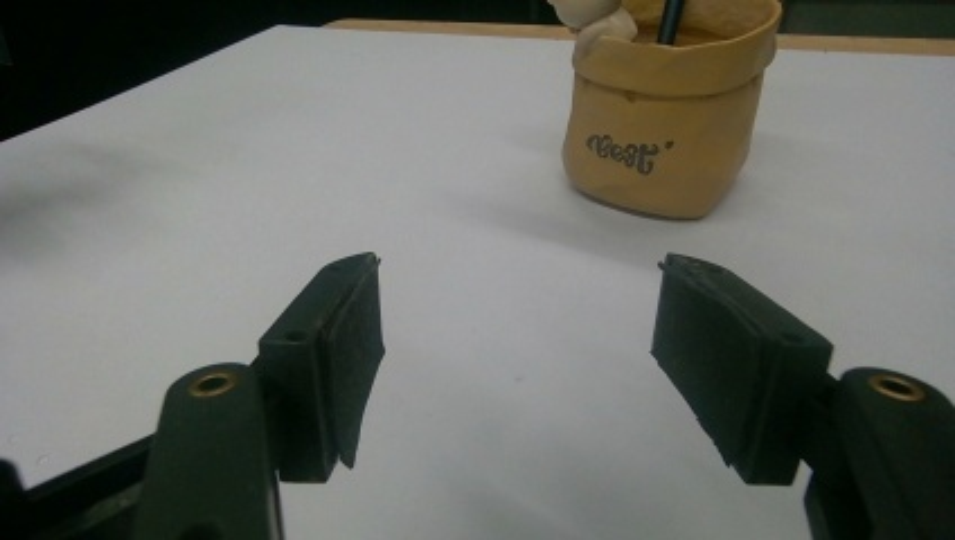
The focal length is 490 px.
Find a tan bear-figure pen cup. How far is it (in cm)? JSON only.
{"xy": [665, 106], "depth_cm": 18.5}
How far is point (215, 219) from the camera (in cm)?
28.1
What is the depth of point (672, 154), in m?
0.195
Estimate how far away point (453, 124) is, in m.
0.328
